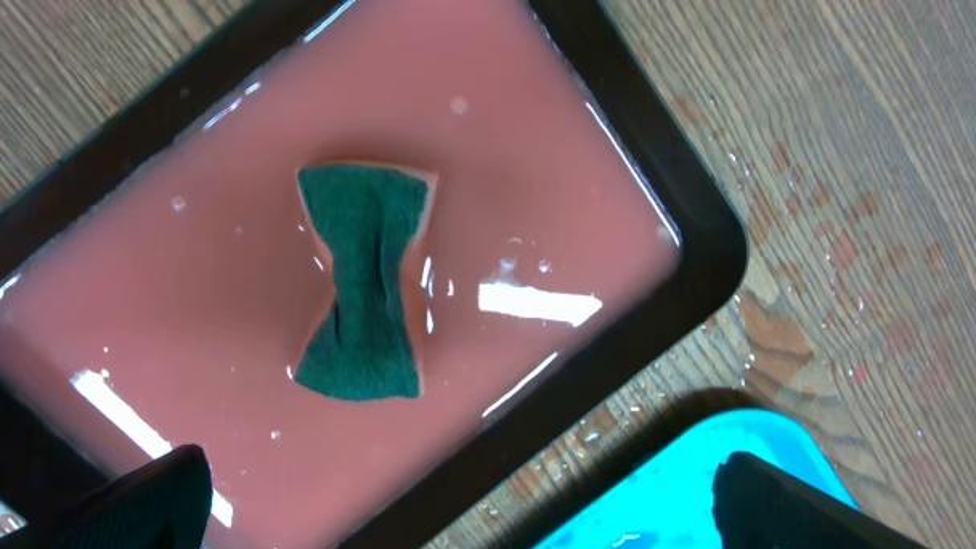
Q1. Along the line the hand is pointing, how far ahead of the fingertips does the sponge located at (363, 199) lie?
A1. I'd say 0.110 m.

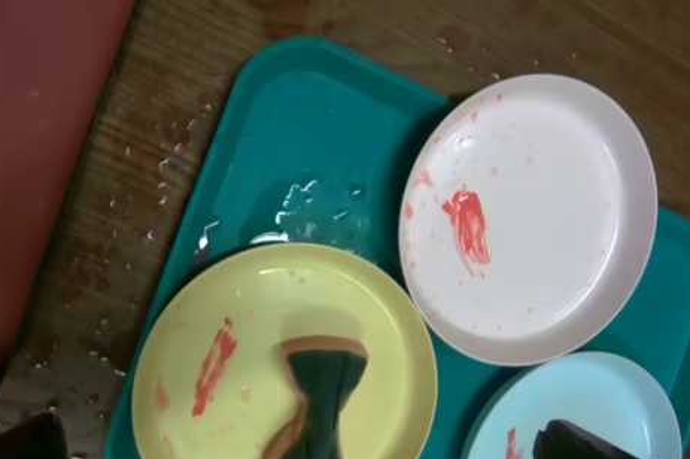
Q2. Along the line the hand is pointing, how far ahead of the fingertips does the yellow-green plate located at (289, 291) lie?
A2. I'd say 0.195 m.

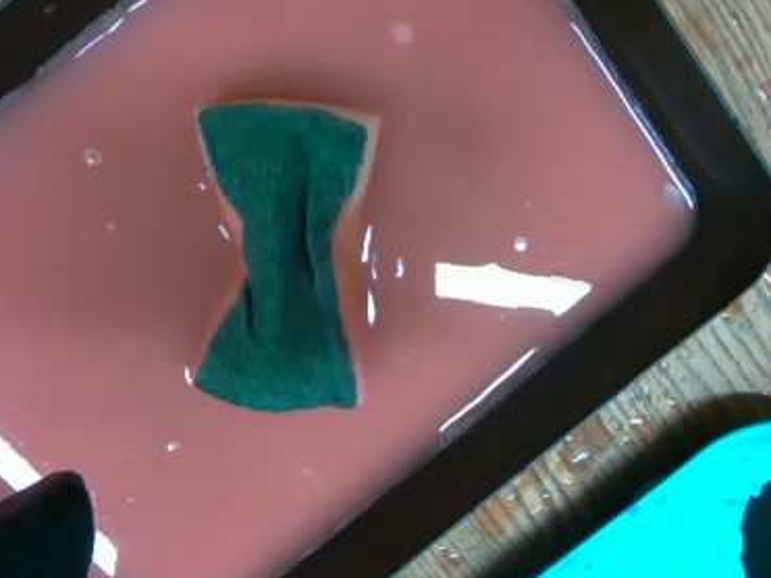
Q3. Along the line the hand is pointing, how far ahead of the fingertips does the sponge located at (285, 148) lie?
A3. I'd say 0.110 m.

